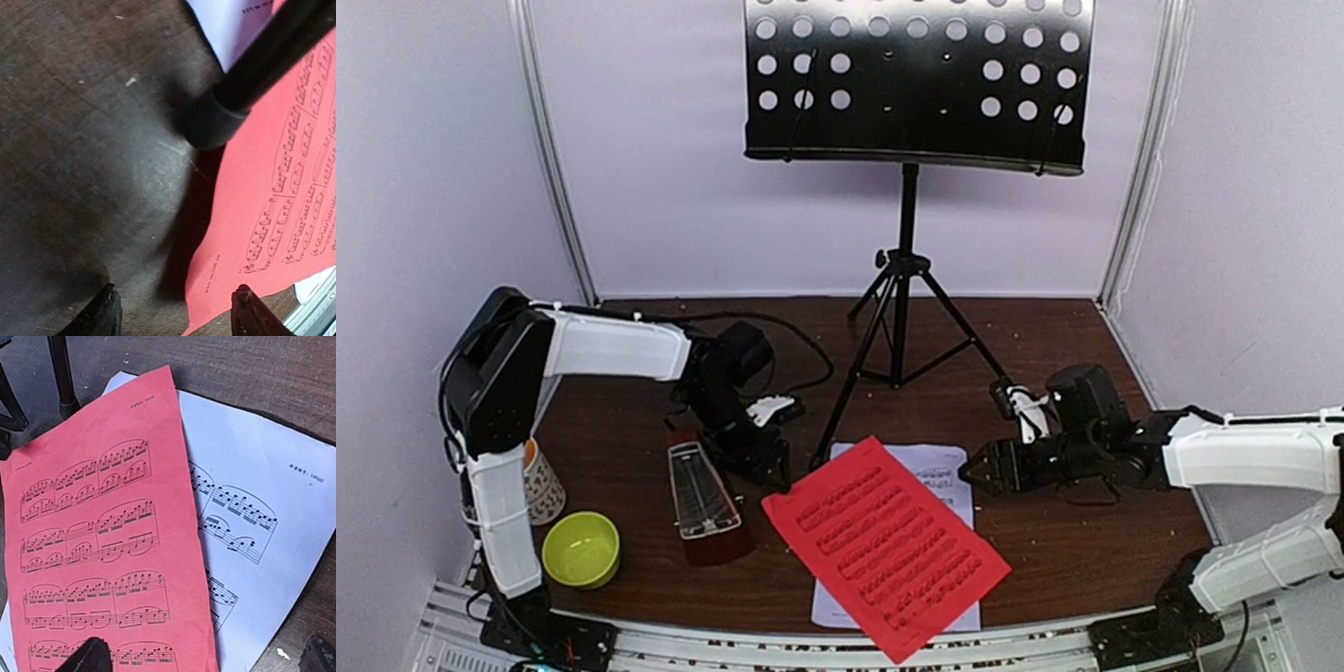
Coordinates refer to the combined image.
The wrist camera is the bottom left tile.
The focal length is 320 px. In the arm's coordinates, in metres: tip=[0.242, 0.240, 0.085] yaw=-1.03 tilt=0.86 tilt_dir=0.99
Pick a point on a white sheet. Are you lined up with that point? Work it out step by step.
White sheet: at (270, 484)
Where the gripper would land, going straight down: (266, 628)
Error right in the image ≈ 0.008 m
Error up in the image ≈ 0.075 m
Image right, in the arm's axes = (cos(yaw), sin(yaw)) = (cos(-1.03), sin(-1.03)) = (0.515, -0.857)
Image up, in the arm's axes = (-sin(yaw), cos(yaw)) = (0.857, 0.515)
Move = error right · image right + error up · image up = 0.008 · (0.515, -0.857) + 0.075 · (0.857, 0.515) = (0.068, 0.032) m
New position = tip + move = (0.242, 0.240) + (0.068, 0.032) = (0.310, 0.272) m
Distance to move = √(0.068² + 0.032²) = 0.075 m
Lined up (within 0.02 m)? 0.075 ≥ 0.02, so no
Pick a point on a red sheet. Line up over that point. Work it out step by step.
Red sheet: at (90, 541)
Where the gripper would land, going straight down: (266, 628)
Error right in the image ≈ -0.128 m
Error up in the image ≈ 0.056 m
Image right, in the arm's axes = (cos(yaw), sin(yaw)) = (cos(-1.03), sin(-1.03)) = (0.515, -0.857)
Image up, in the arm's axes = (-sin(yaw), cos(yaw)) = (0.857, 0.515)
Move = error right · image right + error up · image up = -0.128 · (0.515, -0.857) + 0.056 · (0.857, 0.515) = (-0.018, 0.139) m
New position = tip + move = (0.242, 0.240) + (-0.018, 0.139) = (0.224, 0.379) m
Distance to move = √((-0.018)² + 0.139²) = 0.140 m
Lined up already (within 0.02 m)? 0.140 ≥ 0.02, so no
